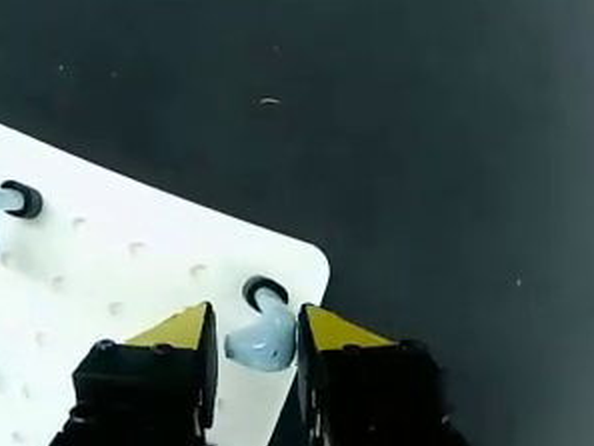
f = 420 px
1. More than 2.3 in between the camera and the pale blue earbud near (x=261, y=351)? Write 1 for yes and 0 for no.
1
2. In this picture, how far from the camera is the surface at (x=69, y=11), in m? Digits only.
0.126
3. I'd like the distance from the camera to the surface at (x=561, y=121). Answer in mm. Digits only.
188
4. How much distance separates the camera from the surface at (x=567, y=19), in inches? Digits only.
7.8
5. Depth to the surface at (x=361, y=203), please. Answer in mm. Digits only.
153
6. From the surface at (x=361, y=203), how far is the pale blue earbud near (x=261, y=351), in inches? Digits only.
3.0
